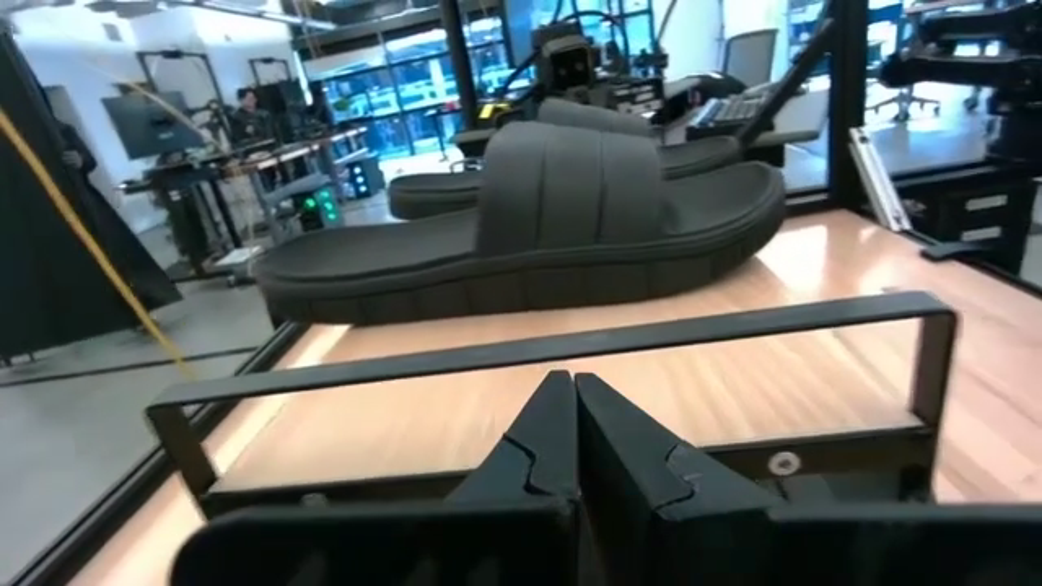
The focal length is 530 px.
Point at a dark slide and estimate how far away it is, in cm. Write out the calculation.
Pixel: (583, 233)
Edges: (510, 124), (526, 309)
Apparent size = √((526 − 510)² + (309 − 124)²) = 186 px
Real size ≈ 7.2 cm
Depth = focal length × real size / apparent size = 530 × 7.2 / 186 = 20.5 cm
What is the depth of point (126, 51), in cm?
385.0
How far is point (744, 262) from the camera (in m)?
0.21
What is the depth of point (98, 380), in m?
2.89
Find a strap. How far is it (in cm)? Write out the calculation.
Pixel: (573, 178)
Edges: (482, 188), (660, 188)
Apparent size = 660 − 482 = 178 px
Real size ≈ 6.4 cm
Depth = focal length × real size / apparent size = 530 × 6.4 / 178 = 19.1 cm
